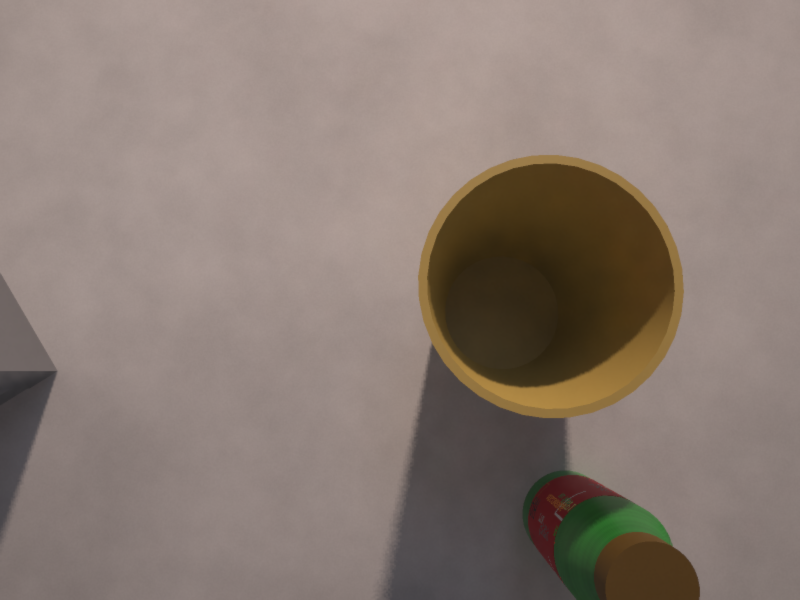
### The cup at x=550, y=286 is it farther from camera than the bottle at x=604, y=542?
Yes

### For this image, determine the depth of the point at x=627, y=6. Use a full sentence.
The camera sees the point at x=627, y=6 at a depth of 35.8 cm.

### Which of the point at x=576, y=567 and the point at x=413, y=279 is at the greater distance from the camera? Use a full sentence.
From the camera's viewpoint, the farther of the point at x=576, y=567 and the point at x=413, y=279 is the point at x=413, y=279.

